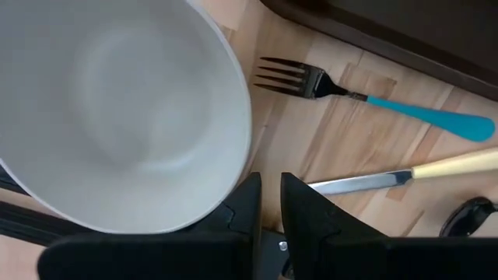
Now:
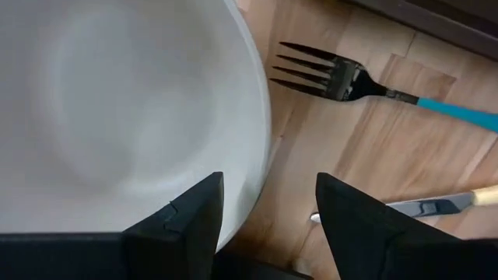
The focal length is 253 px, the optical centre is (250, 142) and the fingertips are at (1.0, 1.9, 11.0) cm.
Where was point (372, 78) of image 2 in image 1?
[333, 81]
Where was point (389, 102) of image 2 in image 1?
[347, 99]
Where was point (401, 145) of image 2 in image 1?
[357, 132]
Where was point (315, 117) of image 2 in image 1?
[291, 111]
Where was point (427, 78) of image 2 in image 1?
[375, 80]
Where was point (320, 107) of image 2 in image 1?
[295, 103]
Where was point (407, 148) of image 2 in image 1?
[362, 135]
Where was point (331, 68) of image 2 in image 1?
[302, 74]
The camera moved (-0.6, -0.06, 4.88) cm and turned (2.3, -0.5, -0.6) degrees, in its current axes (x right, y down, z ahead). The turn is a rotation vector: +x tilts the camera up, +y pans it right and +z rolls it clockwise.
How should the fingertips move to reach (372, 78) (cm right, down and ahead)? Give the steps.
Match in image 1: (333, 81)
Lens distortion: small
With the camera's turn undone = (333, 81) rotated by (-2.3, 0.5, 0.6) degrees = (335, 92)
Parallax in x = 335 − 372 = -37 px
Pixels from centre = 335 − 250 = 85 px
Depth = (focal length × move right − pixels from centre × move ahead) ÷ parallax = (253 × (-0.6) − 85 × 4.88) ÷ (-37) = (-151.8 − 414.8) ÷ (-37) = -566.6 ÷ (-37) = 15.3 cm
Right of the camera = (x − centre x) × depth ÷ focal length = (372 − 250) × 15.3 ÷ 253 = 7.4 cm
Down from the camera = (y − centre y) × depth ÷ focal length = (78 − 142) × 15.3 ÷ 253 = -3.9 cm
Offset = (right, down, depth) − fingertips = (7.4, -3.9, 15.3) − (1.0, 1.9, 11.0) = (6.4, -5.8, 4.3) cm
Would closing now pinch that exact spot? no
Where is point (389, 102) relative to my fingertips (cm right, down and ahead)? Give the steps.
Match in image 1: (347, 99)
Lens distortion: small
With the camera's turn undone = (347, 99) rotated by (-2.3, 0.5, 0.6) degrees = (349, 110)
Parallax in x = 349 − 389 = -40 px
Pixels from centre = 349 − 250 = 99 px
Depth = (focal length × move right − pixels from centre × move ahead) ÷ parallax = (253 × (-0.6) − 99 × 4.88) ÷ (-40) = (-151.8 − 483.12) ÷ (-40) = -634.92 ÷ (-40) = 15.9 cm
Right of the camera = (x − centre x) × depth ÷ focal length = (389 − 250) × 15.9 ÷ 253 = 8.7 cm
Down from the camera = (y − centre y) × depth ÷ focal length = (102 − 142) × 15.9 ÷ 253 = -2.5 cm
Offset = (right, down, depth) − fingertips = (8.7, -2.5, 15.9) − (1.0, 1.9, 11.0) = (7.7, -4.4, 4.9) cm
Would closing now pinch that exact spot? no
